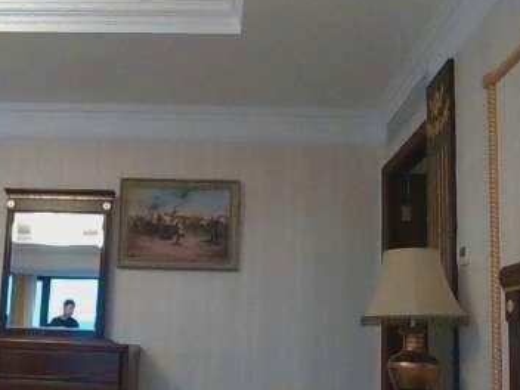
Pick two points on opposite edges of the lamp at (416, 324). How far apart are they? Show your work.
True span ≈ 56.1 cm
Edge pixels: (385, 251), (438, 376)
Apparent span = √((438 - 385)² + (376 - 251)²) = 136 px
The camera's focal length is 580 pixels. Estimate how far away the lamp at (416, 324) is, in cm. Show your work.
Depth = focal length · true span / apparent span = 580 · 56.1 / 136 = 239.2 cm
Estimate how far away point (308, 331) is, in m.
3.685
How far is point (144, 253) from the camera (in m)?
3.785
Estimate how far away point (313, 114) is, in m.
3.838
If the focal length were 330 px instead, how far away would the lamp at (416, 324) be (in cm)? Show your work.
Depth = focal length · true span / apparent span = 330 · 56.1 / 136 = 136.1 cm
